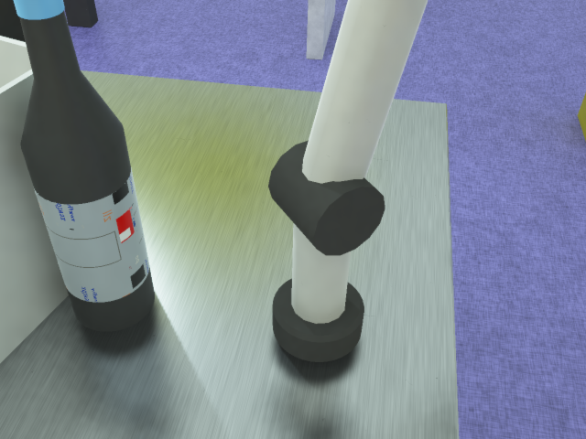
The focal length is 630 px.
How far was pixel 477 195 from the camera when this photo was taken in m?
1.768

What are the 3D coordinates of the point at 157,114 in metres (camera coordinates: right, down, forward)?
(-0.182, -0.141, 0.844)

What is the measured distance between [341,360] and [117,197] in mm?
235

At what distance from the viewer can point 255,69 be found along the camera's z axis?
2300 millimetres

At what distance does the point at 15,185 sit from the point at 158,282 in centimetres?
17.5

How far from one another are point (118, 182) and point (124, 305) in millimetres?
128

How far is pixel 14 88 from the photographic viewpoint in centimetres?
46.2

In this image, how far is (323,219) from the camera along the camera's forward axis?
1.427ft

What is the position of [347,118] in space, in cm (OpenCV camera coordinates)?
(3.6, -6.6, 41.4)

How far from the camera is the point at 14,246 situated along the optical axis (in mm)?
511

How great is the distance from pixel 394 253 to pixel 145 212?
0.897ft

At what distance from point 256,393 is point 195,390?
0.051 m

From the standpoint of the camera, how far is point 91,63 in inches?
91.45

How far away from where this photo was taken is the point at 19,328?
1.796 feet

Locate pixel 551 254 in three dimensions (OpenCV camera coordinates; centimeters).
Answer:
(64.4, 8.8, 159.3)

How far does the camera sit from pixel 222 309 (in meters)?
0.589

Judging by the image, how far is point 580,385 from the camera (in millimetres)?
1305
